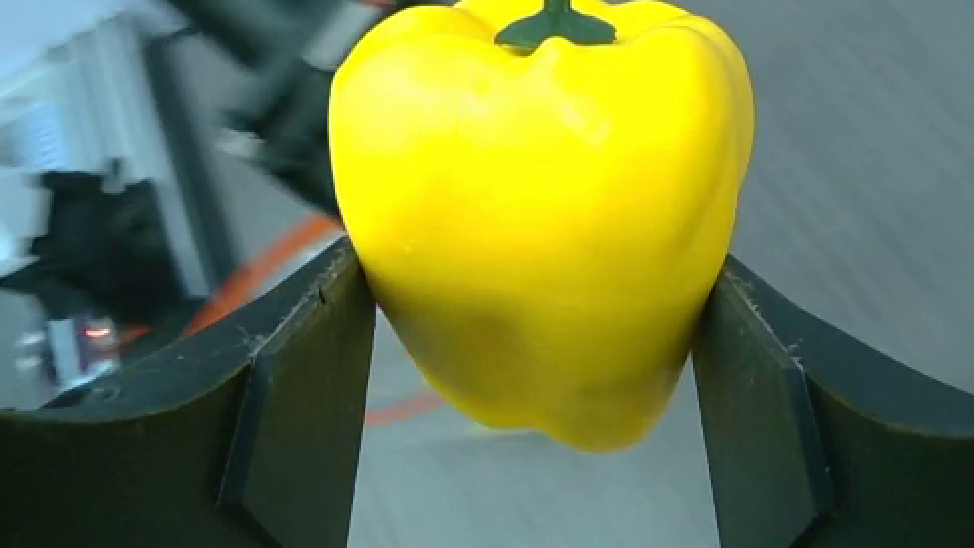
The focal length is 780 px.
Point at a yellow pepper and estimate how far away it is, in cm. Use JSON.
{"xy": [538, 146], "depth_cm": 10.4}
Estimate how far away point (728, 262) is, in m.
0.130
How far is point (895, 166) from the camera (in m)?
0.552
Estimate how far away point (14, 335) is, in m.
0.650
